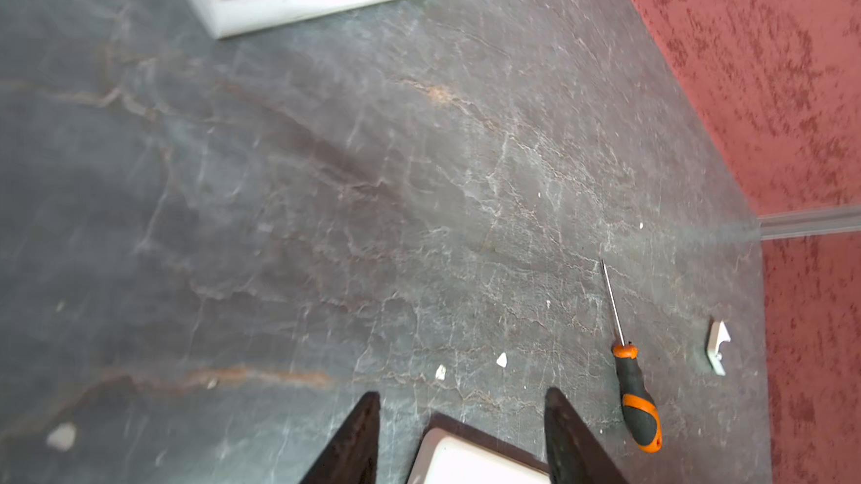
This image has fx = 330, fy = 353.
How far must the arm move sideways so the gripper is aligned with the screwdriver? right by 0.152m
quick one: wrist camera frame, up or down for the fingers to point at the screwdriver down
Where along the depth axis is the screwdriver, counting from the camera? roughly 0.277m
